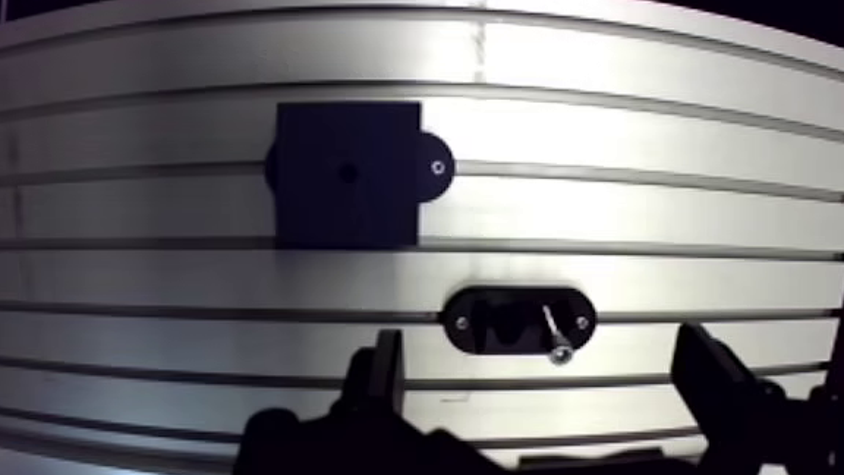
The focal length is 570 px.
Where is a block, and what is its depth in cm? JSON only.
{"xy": [324, 208], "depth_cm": 28.4}
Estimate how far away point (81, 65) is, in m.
0.315
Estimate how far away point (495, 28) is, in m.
0.330
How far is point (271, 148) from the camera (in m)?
0.336
